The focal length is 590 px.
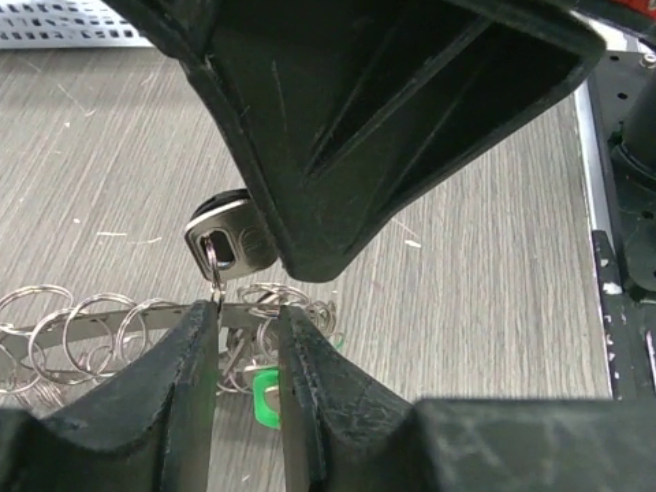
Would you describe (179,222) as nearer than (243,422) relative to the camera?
No

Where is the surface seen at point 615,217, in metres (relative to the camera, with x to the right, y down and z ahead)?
(0.157, -0.016, 0.346)

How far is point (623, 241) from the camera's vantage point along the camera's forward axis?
1.092 ft

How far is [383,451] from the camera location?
43mm

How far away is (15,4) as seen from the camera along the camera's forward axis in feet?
1.231

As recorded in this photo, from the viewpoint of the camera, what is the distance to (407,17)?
0.301ft

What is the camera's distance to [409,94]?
97 mm

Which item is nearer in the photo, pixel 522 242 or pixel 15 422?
pixel 15 422

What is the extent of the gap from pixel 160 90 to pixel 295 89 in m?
0.337

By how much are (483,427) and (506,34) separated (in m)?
0.079

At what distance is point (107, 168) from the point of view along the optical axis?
0.358 m

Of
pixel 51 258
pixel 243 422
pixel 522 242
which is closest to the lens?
pixel 243 422

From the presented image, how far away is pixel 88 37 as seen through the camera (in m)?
0.409

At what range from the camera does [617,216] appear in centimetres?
34.5

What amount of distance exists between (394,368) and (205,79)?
8.96 inches

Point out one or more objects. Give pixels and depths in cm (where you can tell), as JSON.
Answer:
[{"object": "keyring", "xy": [44, 342]}, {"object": "dark-headed key", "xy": [222, 241], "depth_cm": 13.2}]

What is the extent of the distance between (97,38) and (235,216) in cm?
35.1

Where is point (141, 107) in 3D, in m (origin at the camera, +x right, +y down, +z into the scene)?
(-0.128, -0.096, 0.393)
